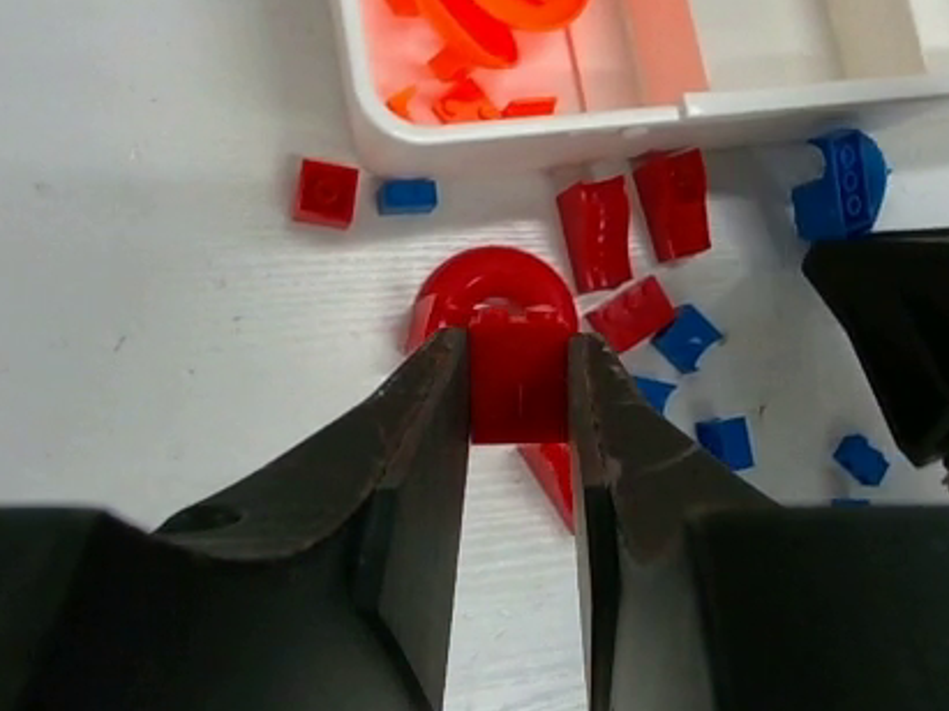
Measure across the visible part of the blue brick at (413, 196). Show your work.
Actual span ≈ 1.7 cm
Endpoints: (376, 198), (436, 195)
Span in the image = √((436 − 376)² + (198 − 195)²) = 60 px
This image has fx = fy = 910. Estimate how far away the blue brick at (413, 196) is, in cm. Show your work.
Distance = focal length × actual span / span in the image = 910 × 1.7 / 60 = 25.8 cm
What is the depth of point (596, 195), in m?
0.275
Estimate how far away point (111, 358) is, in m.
0.232
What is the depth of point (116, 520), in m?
0.036
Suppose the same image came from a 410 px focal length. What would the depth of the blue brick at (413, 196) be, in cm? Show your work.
Distance = focal length × actual span / span in the image = 410 × 1.7 / 60 = 11.6 cm
